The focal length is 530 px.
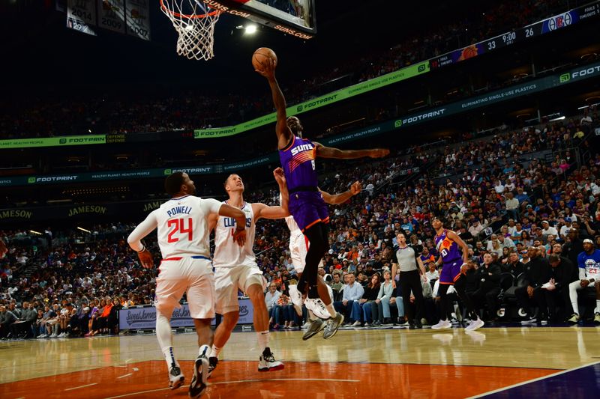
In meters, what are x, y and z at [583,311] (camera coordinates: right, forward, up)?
(5.15, 9.57, -2.05)

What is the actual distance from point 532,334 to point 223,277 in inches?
187

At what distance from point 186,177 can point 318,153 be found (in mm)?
1678

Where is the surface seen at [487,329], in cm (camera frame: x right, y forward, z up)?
(318, 891, -221)

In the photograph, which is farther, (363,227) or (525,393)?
(363,227)

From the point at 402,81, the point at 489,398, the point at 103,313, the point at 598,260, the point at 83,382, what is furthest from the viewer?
the point at 402,81

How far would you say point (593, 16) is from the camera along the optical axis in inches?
859

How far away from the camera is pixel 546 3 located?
2503 cm

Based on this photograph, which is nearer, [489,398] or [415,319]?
[489,398]

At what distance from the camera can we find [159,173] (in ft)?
119

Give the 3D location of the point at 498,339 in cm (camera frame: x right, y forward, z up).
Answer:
(267, 708, -189)

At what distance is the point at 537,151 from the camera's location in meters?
19.8

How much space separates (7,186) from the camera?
35312 mm

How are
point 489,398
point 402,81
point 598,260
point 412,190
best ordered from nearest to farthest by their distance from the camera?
1. point 489,398
2. point 598,260
3. point 412,190
4. point 402,81

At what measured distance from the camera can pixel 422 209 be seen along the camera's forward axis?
19.4 m

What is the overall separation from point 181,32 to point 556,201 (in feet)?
37.9

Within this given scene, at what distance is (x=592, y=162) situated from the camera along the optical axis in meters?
16.4

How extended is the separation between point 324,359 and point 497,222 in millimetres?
11453

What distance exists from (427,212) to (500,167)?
11.5 feet

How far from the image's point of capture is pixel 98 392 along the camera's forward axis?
15.7ft

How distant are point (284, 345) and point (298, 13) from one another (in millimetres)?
5620

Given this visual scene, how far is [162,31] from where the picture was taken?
117ft

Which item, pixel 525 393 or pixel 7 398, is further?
pixel 7 398
